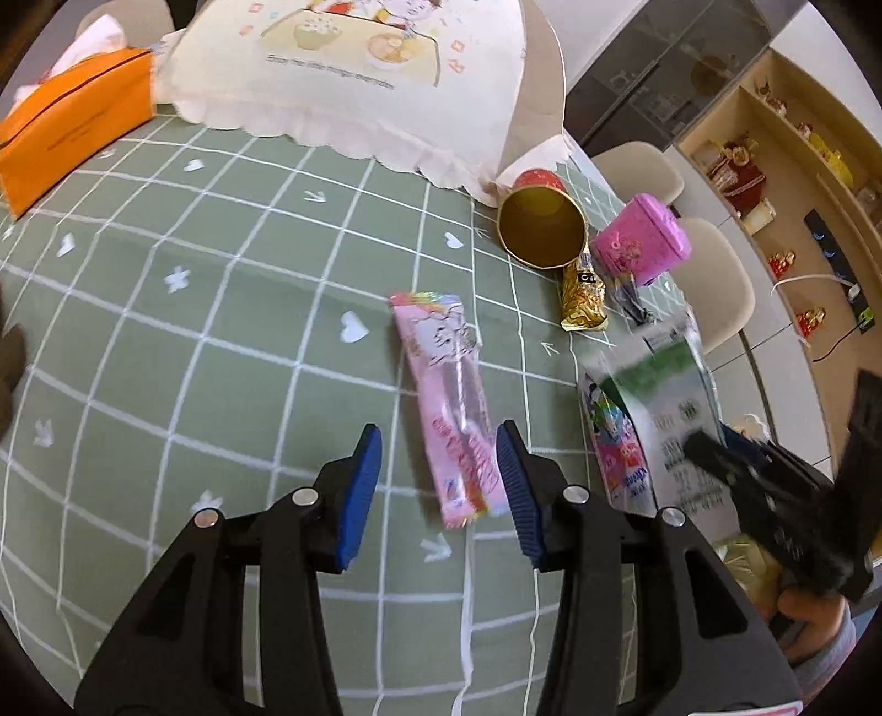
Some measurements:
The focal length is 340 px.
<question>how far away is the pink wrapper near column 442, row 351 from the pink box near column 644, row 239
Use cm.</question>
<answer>25.4 centimeters</answer>
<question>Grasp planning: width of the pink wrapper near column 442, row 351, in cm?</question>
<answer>3.2 centimeters</answer>
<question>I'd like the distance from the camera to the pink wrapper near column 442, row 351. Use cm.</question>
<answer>16.6 centimeters</answer>
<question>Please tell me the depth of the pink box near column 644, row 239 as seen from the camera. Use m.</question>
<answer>0.274 meters</answer>
